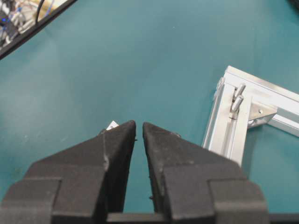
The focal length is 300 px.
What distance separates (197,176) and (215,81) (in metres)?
0.244

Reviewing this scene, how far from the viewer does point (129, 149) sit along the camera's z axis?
137 mm

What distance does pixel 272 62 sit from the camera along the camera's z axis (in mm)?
344

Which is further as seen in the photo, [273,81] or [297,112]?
[273,81]

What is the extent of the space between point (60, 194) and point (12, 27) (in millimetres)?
260

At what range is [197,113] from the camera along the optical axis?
0.286m

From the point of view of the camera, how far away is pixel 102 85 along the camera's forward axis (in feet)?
0.906

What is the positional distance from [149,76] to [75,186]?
22.5 centimetres

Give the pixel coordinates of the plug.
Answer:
(113, 124)

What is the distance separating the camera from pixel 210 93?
0.303 metres

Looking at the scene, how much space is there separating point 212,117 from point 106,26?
0.148m

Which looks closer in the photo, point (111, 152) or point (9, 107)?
point (111, 152)

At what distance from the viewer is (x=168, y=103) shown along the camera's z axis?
0.284 metres

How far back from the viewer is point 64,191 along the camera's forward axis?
0.079 metres

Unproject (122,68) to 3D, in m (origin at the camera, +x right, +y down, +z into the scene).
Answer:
(-0.024, -0.046, 0.294)

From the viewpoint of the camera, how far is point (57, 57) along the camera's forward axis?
0.924 feet

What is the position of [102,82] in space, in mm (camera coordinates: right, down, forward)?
(-41, -31, 278)

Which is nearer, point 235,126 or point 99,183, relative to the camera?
point 99,183
